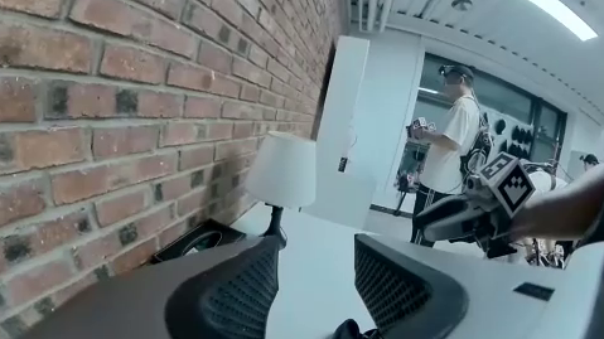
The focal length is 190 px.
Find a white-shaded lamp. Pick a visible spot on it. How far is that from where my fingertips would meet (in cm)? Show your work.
Where the fingertips would meet: at (326, 230), depth ≈ 11.0 cm
White-shaded lamp: at (281, 179), depth ≈ 47.8 cm
Ahead = object depth - fingertip depth = 47.8 - 11.0 = 36.8 cm
Right of the fingertips ≈ -8.9 cm
Down from the fingertips ≈ 3.9 cm
Distance = √(ahead² + right² + down²) = √(36.8² + (-8.9)² + 3.9²) = 38.1 cm
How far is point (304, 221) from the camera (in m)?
0.786
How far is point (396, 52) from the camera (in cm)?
251.6
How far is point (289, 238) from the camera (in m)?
0.643
